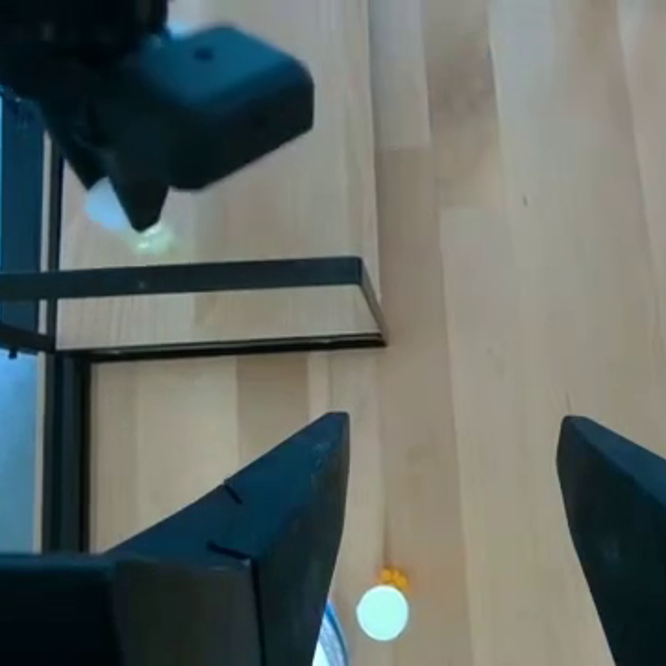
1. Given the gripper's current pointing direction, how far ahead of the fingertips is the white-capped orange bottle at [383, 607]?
About 0.157 meters
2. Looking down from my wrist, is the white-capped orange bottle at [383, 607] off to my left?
Yes
